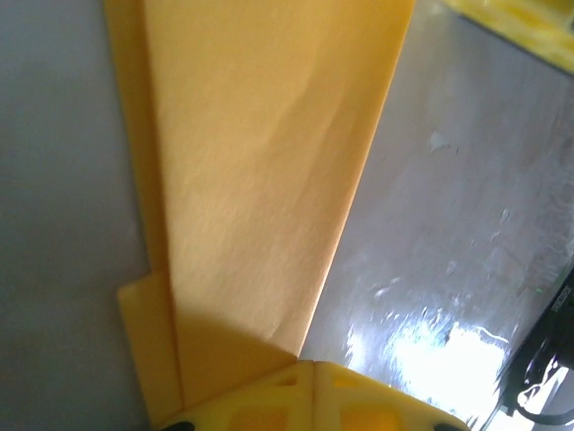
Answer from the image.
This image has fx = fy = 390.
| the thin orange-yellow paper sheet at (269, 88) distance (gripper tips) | 0.067 m |
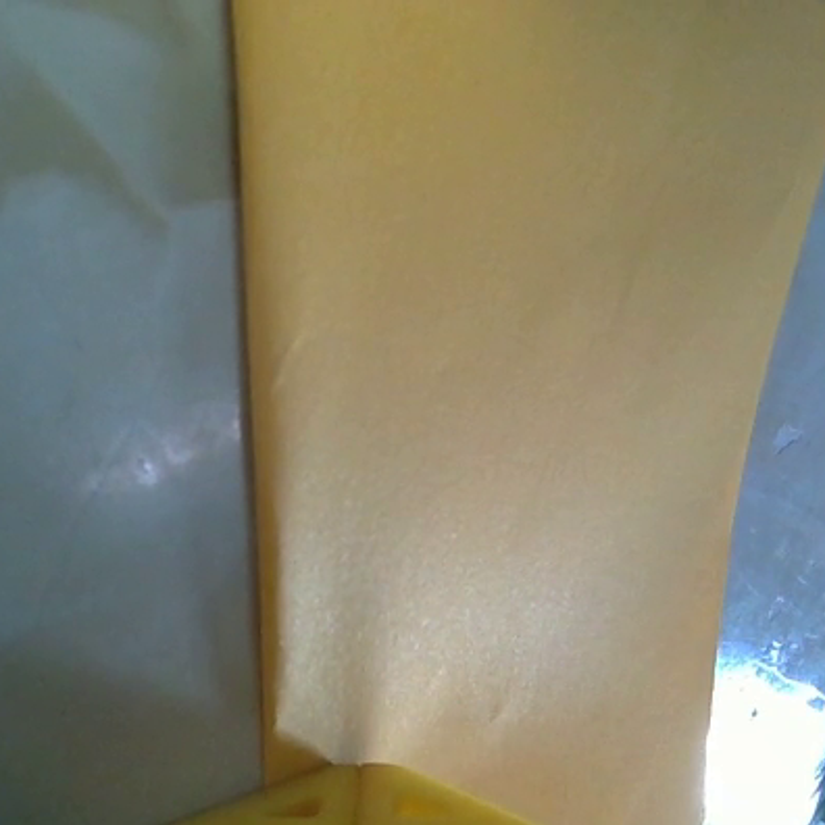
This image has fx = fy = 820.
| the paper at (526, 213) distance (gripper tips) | 0.066 m |
